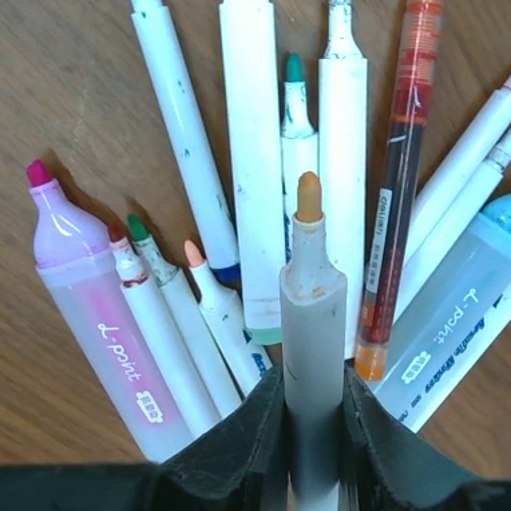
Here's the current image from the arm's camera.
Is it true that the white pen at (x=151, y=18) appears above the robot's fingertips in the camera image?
Yes.

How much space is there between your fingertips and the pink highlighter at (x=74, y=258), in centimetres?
approx 7.2 centimetres

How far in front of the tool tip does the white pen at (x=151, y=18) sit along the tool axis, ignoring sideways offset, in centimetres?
4.9 centimetres more.

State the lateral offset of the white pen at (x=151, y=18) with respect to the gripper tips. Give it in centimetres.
About 3.8 centimetres to the left, I think.

